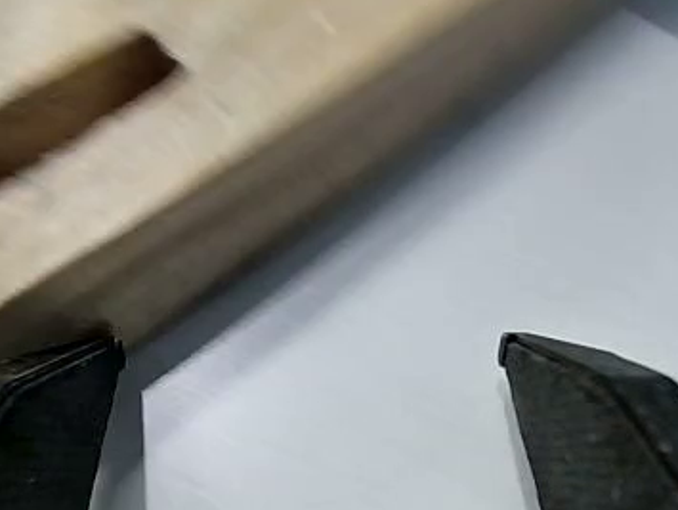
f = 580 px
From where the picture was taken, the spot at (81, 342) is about 9.0cm away.
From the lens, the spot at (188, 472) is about 9.3cm away.
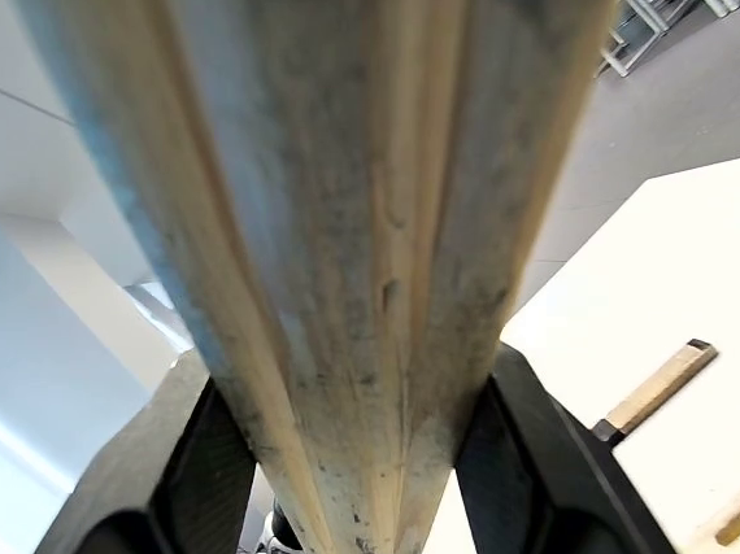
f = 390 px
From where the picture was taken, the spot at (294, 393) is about 6.2cm away.
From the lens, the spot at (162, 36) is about 3.8cm away.
